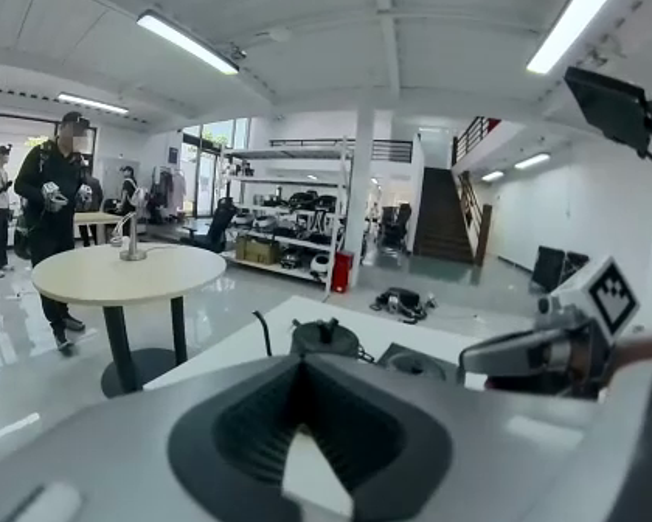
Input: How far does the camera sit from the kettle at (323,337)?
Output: The range from the camera to the kettle at (323,337) is 0.346 m.
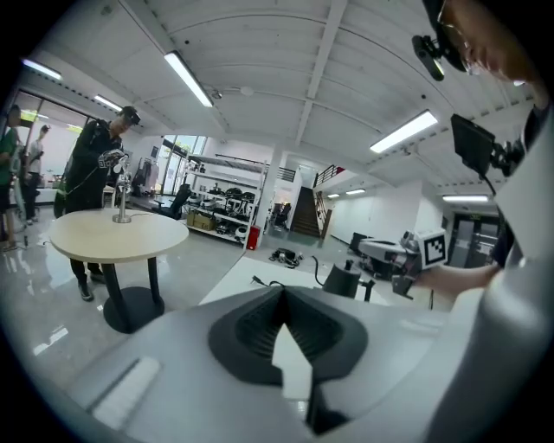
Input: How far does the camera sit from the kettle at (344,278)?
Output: The range from the camera to the kettle at (344,278) is 0.394 m.
